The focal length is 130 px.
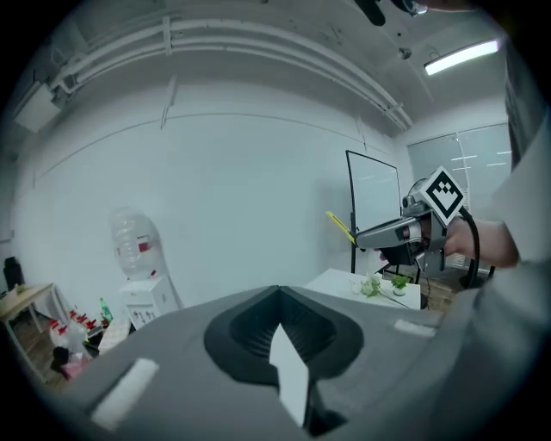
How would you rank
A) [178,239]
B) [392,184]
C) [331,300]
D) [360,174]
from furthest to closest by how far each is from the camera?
[392,184]
[360,174]
[178,239]
[331,300]

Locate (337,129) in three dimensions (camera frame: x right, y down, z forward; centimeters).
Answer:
(76.4, -117.9, 138.0)

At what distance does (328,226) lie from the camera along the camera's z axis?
1331mm

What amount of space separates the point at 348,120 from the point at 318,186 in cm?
128.9

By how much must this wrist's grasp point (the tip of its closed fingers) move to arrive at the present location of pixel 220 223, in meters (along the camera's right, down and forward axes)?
(-0.448, -0.035, 0.848)

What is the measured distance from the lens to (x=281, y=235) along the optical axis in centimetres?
113.9

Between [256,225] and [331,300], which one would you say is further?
[256,225]

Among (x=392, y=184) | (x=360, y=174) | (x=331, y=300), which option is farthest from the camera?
(x=392, y=184)

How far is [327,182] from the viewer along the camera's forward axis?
131.7 cm

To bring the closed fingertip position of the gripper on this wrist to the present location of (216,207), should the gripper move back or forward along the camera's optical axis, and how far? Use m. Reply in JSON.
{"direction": "forward", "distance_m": 0.833}

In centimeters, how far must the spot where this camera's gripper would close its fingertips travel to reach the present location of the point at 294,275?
119.8

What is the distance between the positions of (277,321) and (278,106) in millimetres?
1623

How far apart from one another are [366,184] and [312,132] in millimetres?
800

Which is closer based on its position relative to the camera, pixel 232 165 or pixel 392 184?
pixel 232 165

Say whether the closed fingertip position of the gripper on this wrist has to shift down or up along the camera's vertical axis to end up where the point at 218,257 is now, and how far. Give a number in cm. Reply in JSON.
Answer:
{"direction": "down", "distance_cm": 23.2}

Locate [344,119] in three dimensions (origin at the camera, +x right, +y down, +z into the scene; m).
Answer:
(0.956, -1.453, 1.444)

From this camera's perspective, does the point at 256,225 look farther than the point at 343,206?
No

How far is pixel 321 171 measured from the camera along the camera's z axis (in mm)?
1283

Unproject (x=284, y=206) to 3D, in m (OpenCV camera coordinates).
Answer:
(0.061, -0.132, 1.143)

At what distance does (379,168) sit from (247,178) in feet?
4.773

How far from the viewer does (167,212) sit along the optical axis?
2.649ft

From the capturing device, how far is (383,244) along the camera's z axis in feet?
0.519

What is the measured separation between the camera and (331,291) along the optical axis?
616 mm

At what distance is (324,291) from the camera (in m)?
0.631

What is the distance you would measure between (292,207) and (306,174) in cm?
37.1

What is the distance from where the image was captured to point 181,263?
849mm

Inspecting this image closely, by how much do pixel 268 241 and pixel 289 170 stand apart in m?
0.680
